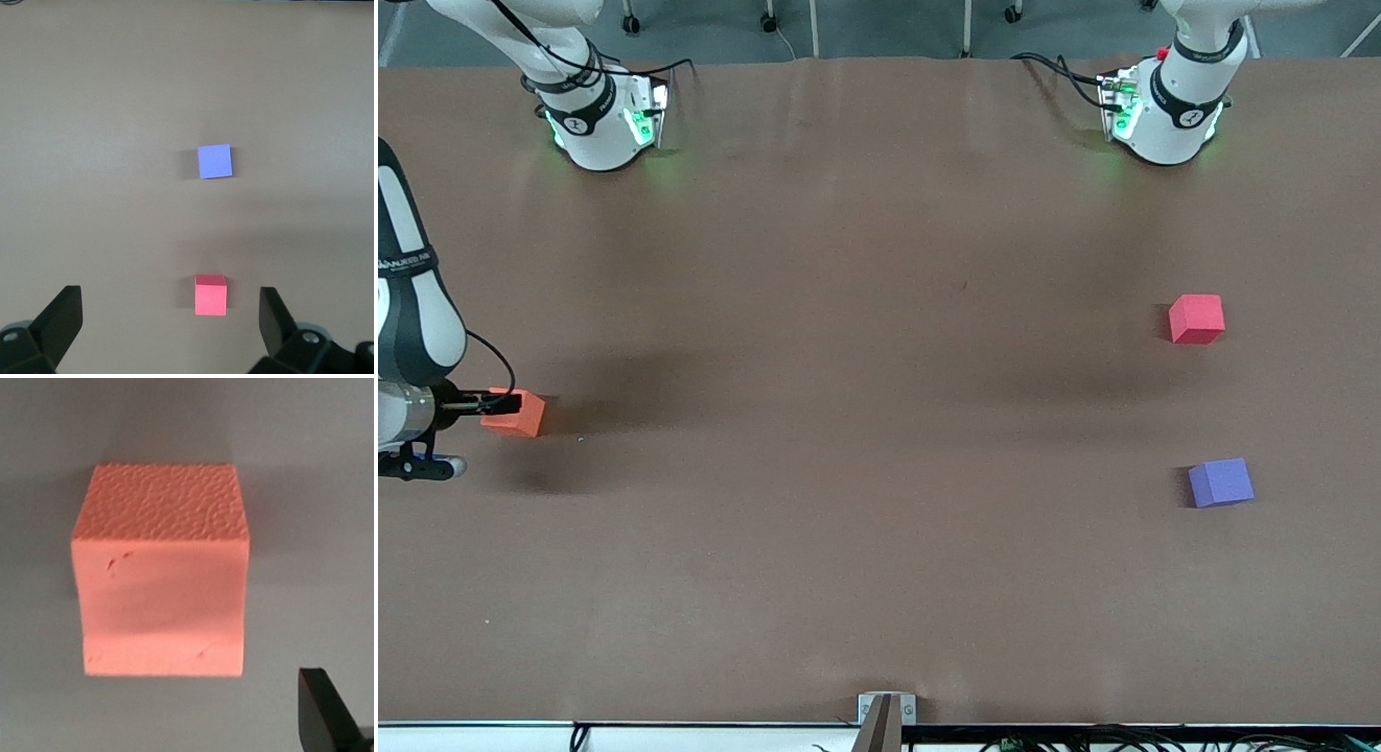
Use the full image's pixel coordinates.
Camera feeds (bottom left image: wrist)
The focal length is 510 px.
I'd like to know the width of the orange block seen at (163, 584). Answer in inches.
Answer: 2.4in
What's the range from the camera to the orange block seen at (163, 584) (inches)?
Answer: 7.2in
